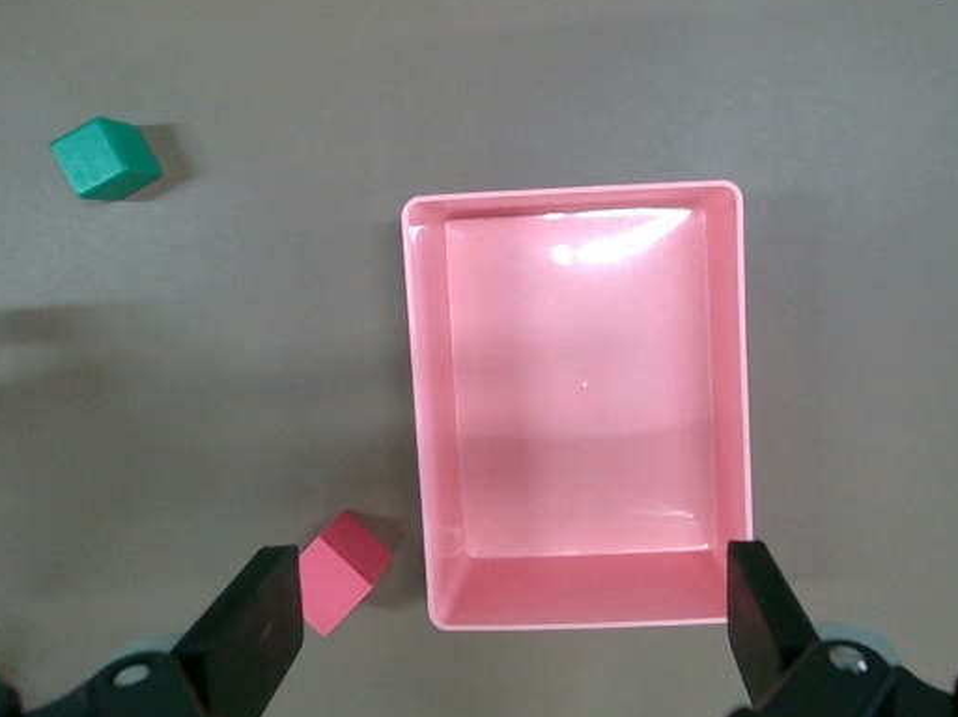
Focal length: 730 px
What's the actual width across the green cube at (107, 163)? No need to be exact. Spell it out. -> sixty-five millimetres
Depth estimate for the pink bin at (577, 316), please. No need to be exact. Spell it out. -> six hundred eight millimetres
